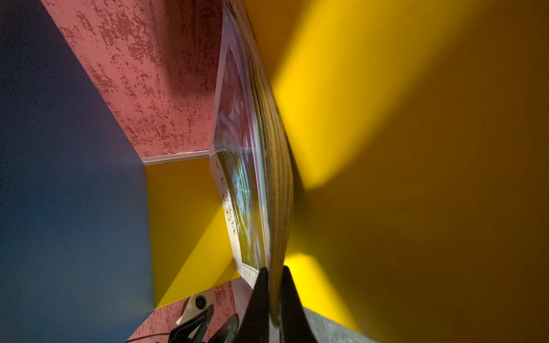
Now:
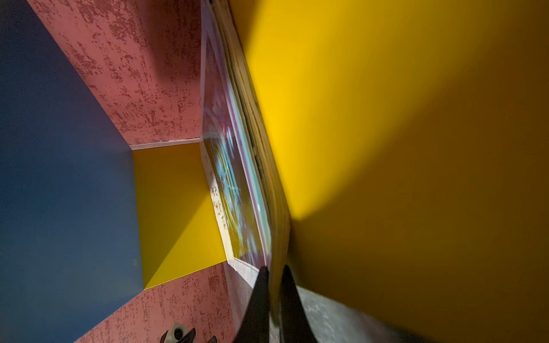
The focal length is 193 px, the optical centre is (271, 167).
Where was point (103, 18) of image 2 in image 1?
[123, 40]
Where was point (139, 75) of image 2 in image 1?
[152, 92]
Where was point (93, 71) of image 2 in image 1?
[110, 89]
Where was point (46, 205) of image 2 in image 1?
[73, 232]
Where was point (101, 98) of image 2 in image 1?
[115, 114]
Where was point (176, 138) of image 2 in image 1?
[184, 150]
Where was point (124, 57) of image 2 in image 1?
[140, 76]
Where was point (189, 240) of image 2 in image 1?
[201, 257]
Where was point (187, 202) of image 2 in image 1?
[198, 218]
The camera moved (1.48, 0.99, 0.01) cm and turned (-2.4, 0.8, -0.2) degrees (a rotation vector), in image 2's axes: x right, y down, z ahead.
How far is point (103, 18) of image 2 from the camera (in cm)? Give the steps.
Match in image 1: (123, 40)
Lens distortion: small, but non-square pixels can throw off triangulation
Depth by eye ≈ 23.7 cm
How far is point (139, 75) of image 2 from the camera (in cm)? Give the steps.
Match in image 1: (152, 92)
Lens distortion: small, but non-square pixels can throw off triangulation
Depth by eye ≈ 33.7 cm
